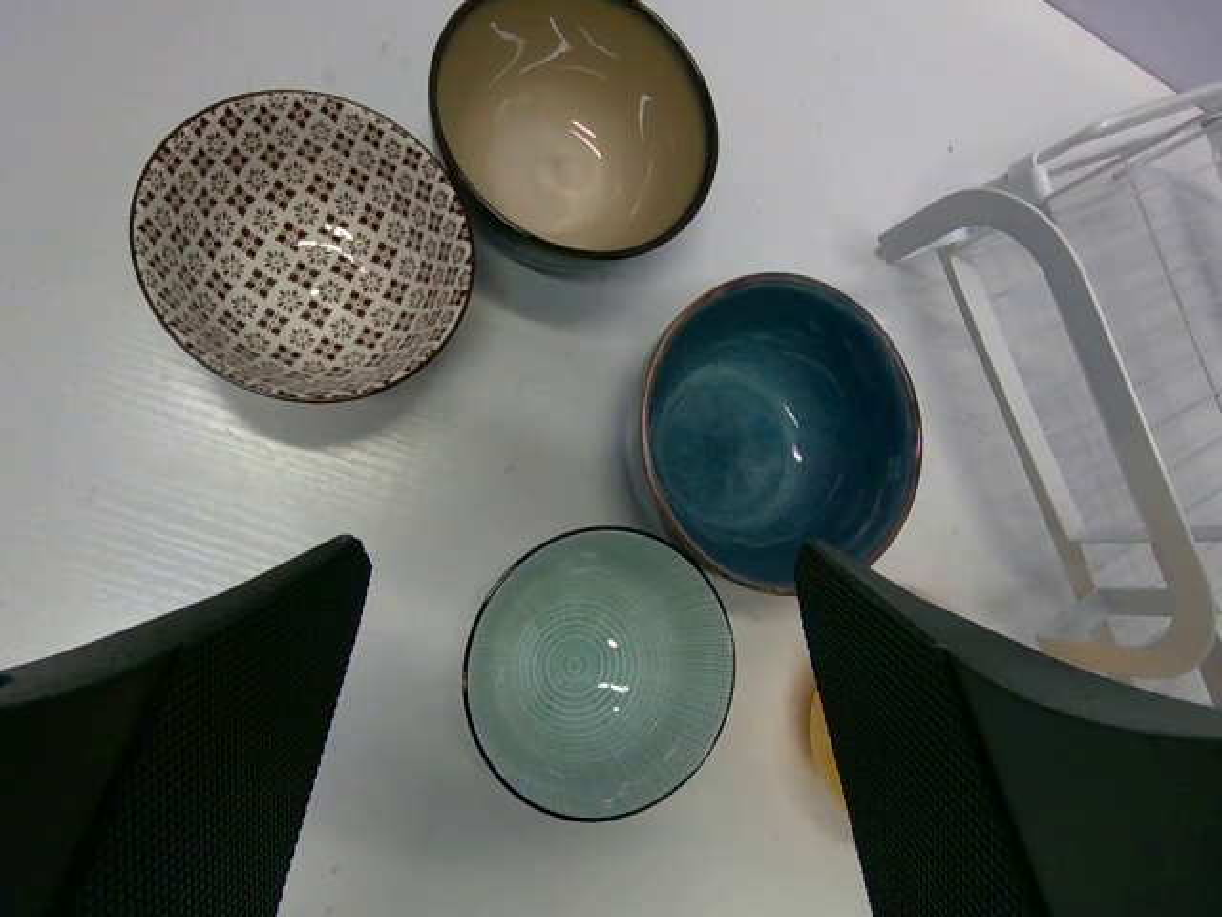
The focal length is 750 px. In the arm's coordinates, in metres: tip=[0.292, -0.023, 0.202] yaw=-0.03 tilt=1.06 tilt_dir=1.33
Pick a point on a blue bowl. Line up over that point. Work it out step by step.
Blue bowl: pixel (778, 411)
Going straight down, the gripper lands at: (442, 561)
Error right in the image ≈ 0.166 m
Error up in the image ≈ 0.080 m
Image right, in the arm's axes = (cos(yaw), sin(yaw)) = (cos(-0.03), sin(-0.03)) = (1.000, -0.030)
Image up, in the arm's axes = (-sin(yaw), cos(yaw)) = (0.030, 1.000)
Move = error right · image right + error up · image up = 0.166 · (1.000, -0.030) + 0.080 · (0.030, 1.000) = (0.168, 0.075) m
Goal = tip + move = (0.292, -0.023) + (0.168, 0.075) = (0.460, 0.052) m
Distance to move = √(0.168² + 0.075²) = 0.184 m
Lined up before moving (within 0.02 m)? 0.184 ≥ 0.02, so no
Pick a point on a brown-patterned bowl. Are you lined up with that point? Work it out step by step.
Brown-patterned bowl: pixel (302, 253)
Going straight down, the gripper lands at: (442, 561)
Error right in the image ≈ -0.066 m
Error up in the image ≈ 0.127 m
Image right, in the arm's axes = (cos(yaw), sin(yaw)) = (cos(-0.03), sin(-0.03)) = (1.000, -0.030)
Image up, in the arm's axes = (-sin(yaw), cos(yaw)) = (0.030, 1.000)
Move = error right · image right + error up · image up = -0.066 · (1.000, -0.030) + 0.127 · (0.030, 1.000) = (-0.062, 0.129) m
Goal = tip + move = (0.292, -0.023) + (-0.062, 0.129) = (0.230, 0.106) m
Distance to move = √((-0.062)² + 0.129²) = 0.143 m
Lined up (within 0.02 m)? 0.143 ≥ 0.02, so no
